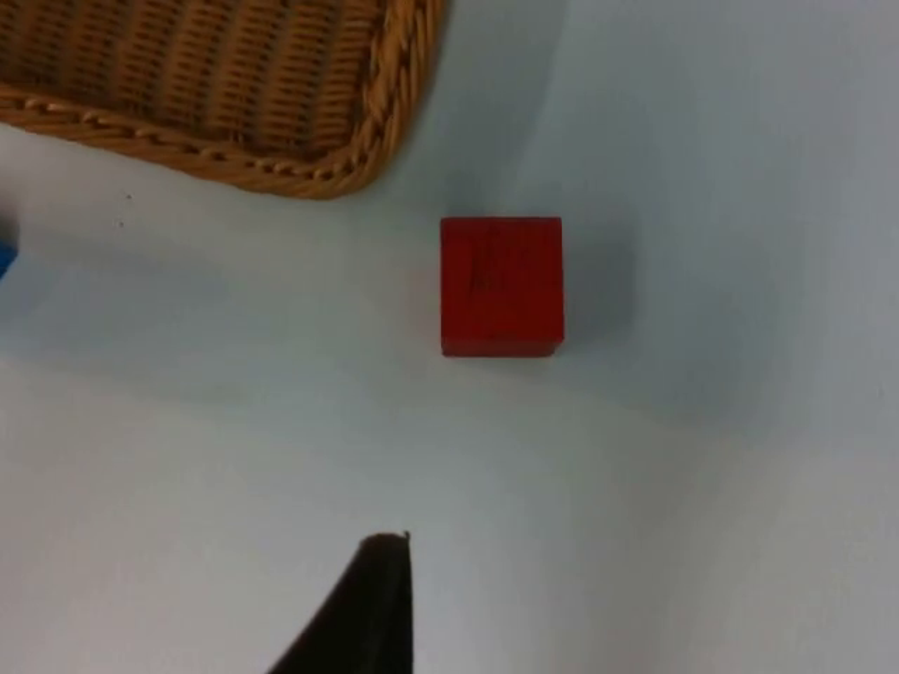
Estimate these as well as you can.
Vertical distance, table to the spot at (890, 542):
0 millimetres.
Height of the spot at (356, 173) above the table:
65 millimetres.
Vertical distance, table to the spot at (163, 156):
63 millimetres.
